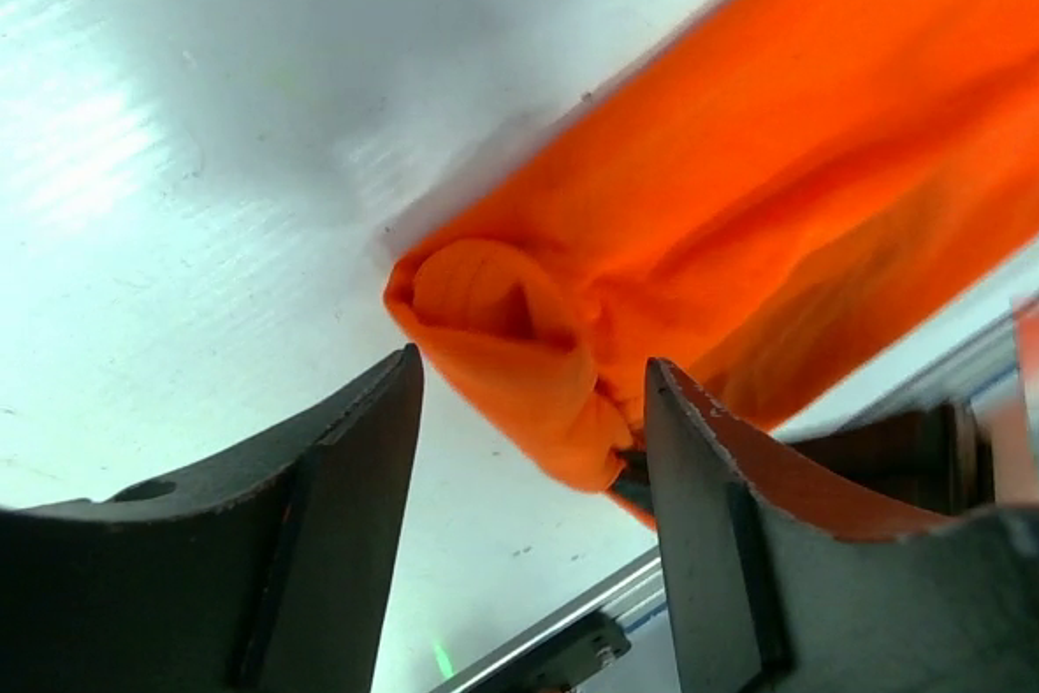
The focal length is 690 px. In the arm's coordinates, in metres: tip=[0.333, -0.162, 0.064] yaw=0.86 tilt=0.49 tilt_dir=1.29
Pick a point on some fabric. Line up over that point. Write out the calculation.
Fabric: pixel (892, 108)
Where the gripper would land: (463, 253)
Gap right in the image: about 0.145 m
Gap up in the image: about 0.014 m
Image right, in the arm's axes = (cos(yaw), sin(yaw)) = (cos(0.86), sin(0.86)) = (0.652, 0.758)
Image up, in the arm's axes = (-sin(yaw), cos(yaw)) = (-0.758, 0.652)
Move = gap right * image right + gap up * image up = 0.145 * (0.652, 0.758) + 0.014 * (-0.758, 0.652) = (0.084, 0.119) m
Goal = tip + move = (0.333, -0.162) + (0.084, 0.119) = (0.417, -0.043) m
Length of the move = sqrt(0.084^2 + 0.119^2) = 0.146 m
Lined up to begin with (within 0.02 m)? 0.146 >= 0.02, so no
